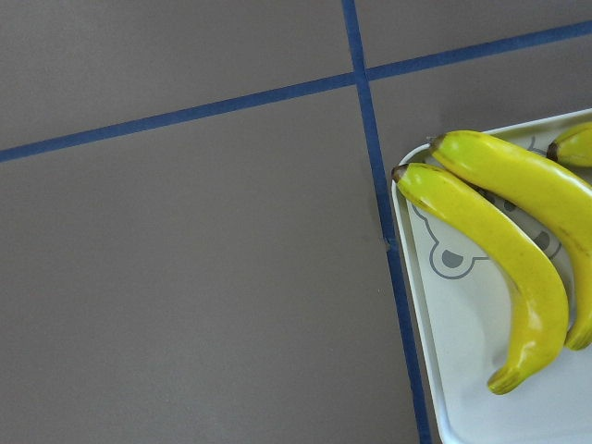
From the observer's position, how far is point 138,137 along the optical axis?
1.186 feet

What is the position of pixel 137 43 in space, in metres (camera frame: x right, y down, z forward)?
(-0.131, -0.149, 0.353)

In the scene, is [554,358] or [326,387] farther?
[326,387]

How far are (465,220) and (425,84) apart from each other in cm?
11.2

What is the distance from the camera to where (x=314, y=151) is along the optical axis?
349 millimetres

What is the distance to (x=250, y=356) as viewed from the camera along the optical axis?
1.221 feet

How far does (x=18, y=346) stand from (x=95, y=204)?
0.154m

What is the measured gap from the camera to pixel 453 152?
306 millimetres

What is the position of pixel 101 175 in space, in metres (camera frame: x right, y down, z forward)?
(-0.167, -0.042, 0.368)

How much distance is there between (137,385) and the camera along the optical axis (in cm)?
38.5

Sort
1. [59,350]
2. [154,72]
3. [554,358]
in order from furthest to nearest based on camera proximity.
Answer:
[59,350] > [154,72] > [554,358]

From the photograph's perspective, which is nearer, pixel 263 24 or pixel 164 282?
pixel 263 24

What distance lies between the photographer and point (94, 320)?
0.382 metres

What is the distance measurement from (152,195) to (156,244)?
0.042 meters

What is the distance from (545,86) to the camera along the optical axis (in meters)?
0.328

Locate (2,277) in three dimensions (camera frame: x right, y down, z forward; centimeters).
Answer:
(-26.6, 4.7, 38.7)

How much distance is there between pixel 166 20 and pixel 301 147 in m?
0.150

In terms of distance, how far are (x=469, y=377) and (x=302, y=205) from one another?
0.648 ft

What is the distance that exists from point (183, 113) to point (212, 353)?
0.207 meters

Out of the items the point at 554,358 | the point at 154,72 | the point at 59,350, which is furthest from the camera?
the point at 59,350

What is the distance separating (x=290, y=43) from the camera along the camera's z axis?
1.120 feet

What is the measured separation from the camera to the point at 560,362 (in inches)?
13.76

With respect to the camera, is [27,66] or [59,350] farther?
[59,350]
